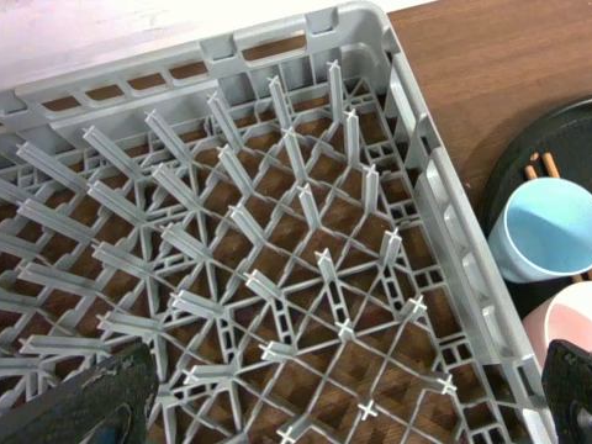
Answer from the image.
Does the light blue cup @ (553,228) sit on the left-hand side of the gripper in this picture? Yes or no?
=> no
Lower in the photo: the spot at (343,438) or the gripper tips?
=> the spot at (343,438)
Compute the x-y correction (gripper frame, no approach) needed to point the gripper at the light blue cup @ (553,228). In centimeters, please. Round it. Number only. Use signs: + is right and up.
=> (17, -8)
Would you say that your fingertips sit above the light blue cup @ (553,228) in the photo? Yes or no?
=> no
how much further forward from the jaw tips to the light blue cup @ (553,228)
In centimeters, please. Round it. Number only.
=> 23
